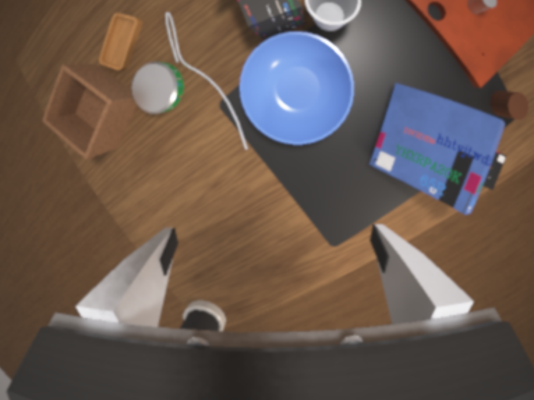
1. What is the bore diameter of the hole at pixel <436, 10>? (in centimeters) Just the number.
3.1
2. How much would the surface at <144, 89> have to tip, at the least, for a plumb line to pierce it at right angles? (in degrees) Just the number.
0
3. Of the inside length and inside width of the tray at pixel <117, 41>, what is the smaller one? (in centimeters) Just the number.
4.6
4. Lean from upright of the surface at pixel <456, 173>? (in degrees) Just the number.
47
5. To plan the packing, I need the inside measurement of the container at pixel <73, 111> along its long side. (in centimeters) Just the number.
11.0
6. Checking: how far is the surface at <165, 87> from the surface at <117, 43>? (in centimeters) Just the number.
14.3
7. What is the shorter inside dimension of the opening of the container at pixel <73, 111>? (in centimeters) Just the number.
9.8
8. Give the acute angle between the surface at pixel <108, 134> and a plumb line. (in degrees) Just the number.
0
